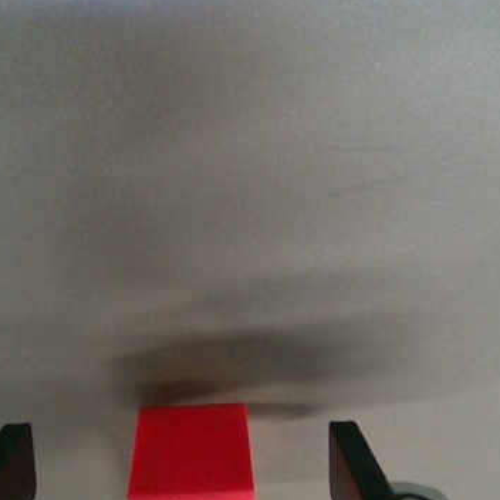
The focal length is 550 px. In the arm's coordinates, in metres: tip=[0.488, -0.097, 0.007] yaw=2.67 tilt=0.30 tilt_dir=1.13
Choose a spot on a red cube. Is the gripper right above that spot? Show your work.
Red cube: pixel (191, 480)
Spot straight below the gripper: (181, 435)
Error right in the picture ≈ 0.003 m
Error up in the picture ≈ -0.004 m
Picture right, in the arm's axes = (cos(yaw), sin(yaw)) = (cos(2.67), sin(2.67)) = (-0.891, 0.454)
Picture up, in the arm's axes = (-sin(yaw), cos(yaw)) = (-0.454, -0.891)
Move = error right · picture right + error up · picture up = 0.003 · (-0.891, 0.454) + (-0.004) · (-0.454, -0.891) = (-0.001, 0.005) m
Goal = tip + move = (0.488, -0.097) + (-0.001, 0.005) = (0.487, -0.092) m
Distance to move = √((-0.001)² + 0.005²) = 0.005 m
Lined up (within 0.02 m)? 0.005 < 0.02, so yes
